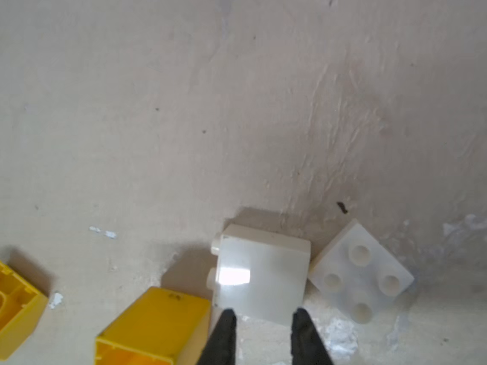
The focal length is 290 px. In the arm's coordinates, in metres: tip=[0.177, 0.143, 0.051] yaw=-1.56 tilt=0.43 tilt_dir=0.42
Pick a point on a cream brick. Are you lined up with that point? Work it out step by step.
Cream brick: pixel (263, 275)
Spot straight below the gripper: (273, 293)
Error right in the picture: about -0.005 m
Error up in the picture: about 0.007 m
Picture right, in the arm's axes = (cos(yaw), sin(yaw)) = (cos(-1.56), sin(-1.56)) = (0.011, -1.000)
Picture up, in the arm's axes = (-sin(yaw), cos(yaw)) = (1.000, 0.011)
Move = error right * picture right + error up * picture up = -0.005 * (0.011, -1.000) + 0.007 * (1.000, 0.011) = (0.007, 0.005) m
New position = tip + move = (0.177, 0.143) + (0.007, 0.005) = (0.184, 0.148) m
Distance to move = sqrt(0.007^2 + 0.005^2) = 0.009 m
Lined up (within 0.02 m)? 0.009 < 0.02, so yes
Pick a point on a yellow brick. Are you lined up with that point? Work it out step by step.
Yellow brick: pixel (144, 350)
Spot straight below the gripper: (273, 293)
Error right in the picture: about -0.044 m
Error up in the picture: about -0.012 m
Picture right, in the arm's axes = (cos(yaw), sin(yaw)) = (cos(-1.56), sin(-1.56)) = (0.011, -1.000)
Picture up, in the arm's axes = (-sin(yaw), cos(yaw)) = (1.000, 0.011)
Move = error right * picture right + error up * picture up = -0.044 * (0.011, -1.000) + (-0.012) * (1.000, 0.011) = (-0.012, 0.044) m
New position = tip + move = (0.177, 0.143) + (-0.012, 0.044) = (0.165, 0.187) m
Distance to move = sqrt((-0.012)^2 + 0.044^2) = 0.046 m
Lined up (within 0.02 m)? 0.046 >= 0.02, so no
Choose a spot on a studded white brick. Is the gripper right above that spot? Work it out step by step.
Studded white brick: pixel (360, 277)
Spot straight below the gripper: (273, 293)
Error right in the picture: about 0.035 m
Error up in the picture: about 0.007 m
Picture right, in the arm's axes = (cos(yaw), sin(yaw)) = (cos(-1.56), sin(-1.56)) = (0.011, -1.000)
Picture up, in the arm's axes = (-sin(yaw), cos(yaw)) = (1.000, 0.011)
Move = error right * picture right + error up * picture up = 0.035 * (0.011, -1.000) + 0.007 * (1.000, 0.011) = (0.007, -0.035) m
New position = tip + move = (0.177, 0.143) + (0.007, -0.035) = (0.184, 0.108) m
Distance to move = sqrt(0.007^2 + (-0.035)^2) = 0.036 m
Lined up (within 0.02 m)? 0.036 >= 0.02, so no
